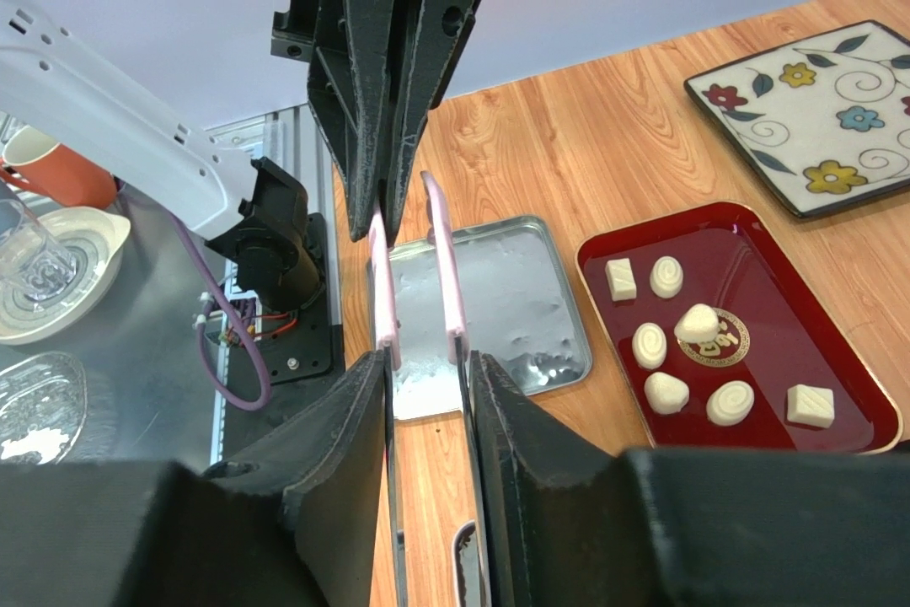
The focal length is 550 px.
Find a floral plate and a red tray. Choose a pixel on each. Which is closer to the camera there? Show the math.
Floral plate: pixel (839, 108), depth ≈ 53.3 cm
Red tray: pixel (790, 351), depth ≈ 42.7 cm
Compare the depths: 42.7 < 53.3
Closer to the camera: red tray
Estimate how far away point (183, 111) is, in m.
0.728
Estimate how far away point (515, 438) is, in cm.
8.5
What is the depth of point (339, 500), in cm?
7.5
